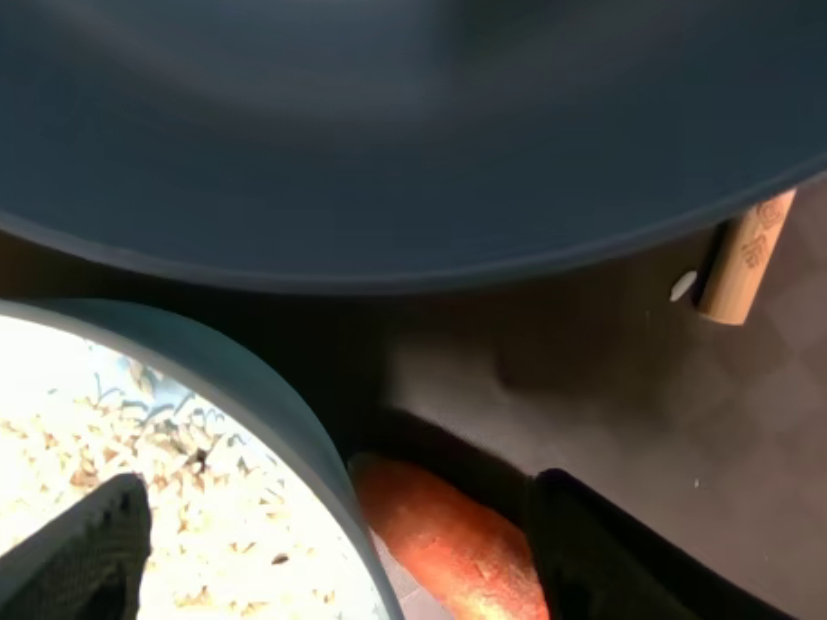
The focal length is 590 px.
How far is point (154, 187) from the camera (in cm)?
7.8
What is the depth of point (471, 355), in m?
0.114
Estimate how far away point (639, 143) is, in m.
0.072
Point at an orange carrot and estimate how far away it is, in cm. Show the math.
Pixel: (453, 541)
Endpoints: (415, 577), (484, 508)
Size in the image = √((484 − 415)² + (577 − 508)²) = 98 px
Real size ≈ 1.8 cm
Distance = focal length × real size ÷ size in the image = 590 × 1.8 ÷ 98 = 10.8 cm
